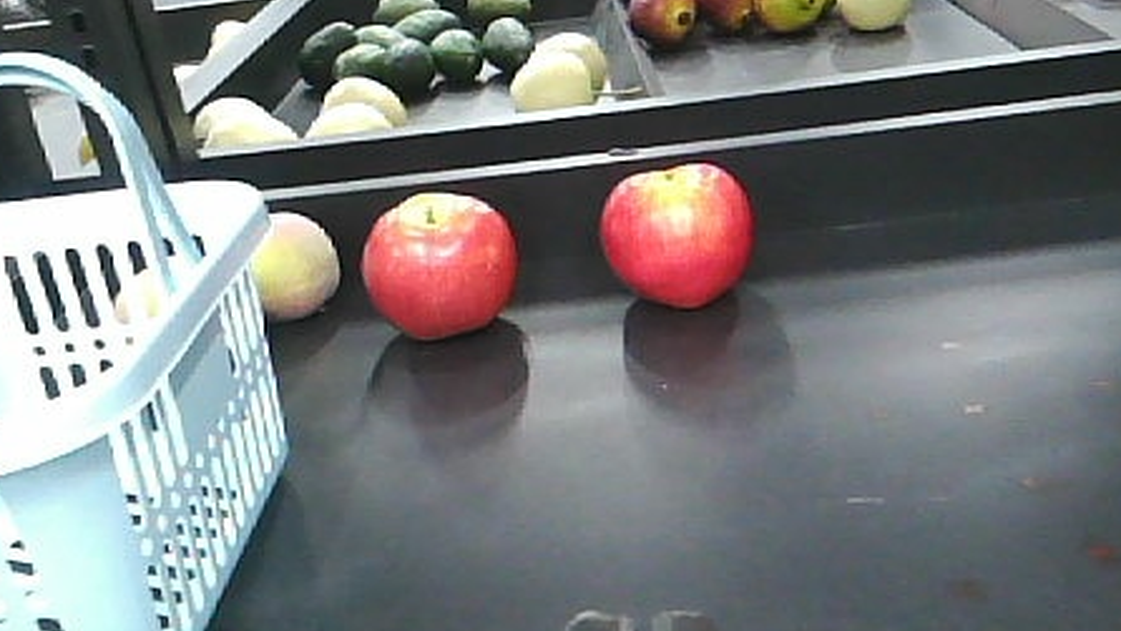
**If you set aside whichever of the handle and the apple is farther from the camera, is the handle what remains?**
yes

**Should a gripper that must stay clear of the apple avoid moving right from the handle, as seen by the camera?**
yes

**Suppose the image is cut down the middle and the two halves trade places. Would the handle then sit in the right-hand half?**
yes

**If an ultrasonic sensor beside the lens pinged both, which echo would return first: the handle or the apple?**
the handle

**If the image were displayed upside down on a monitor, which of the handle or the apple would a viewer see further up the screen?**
the apple

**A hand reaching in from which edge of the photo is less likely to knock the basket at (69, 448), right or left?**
right

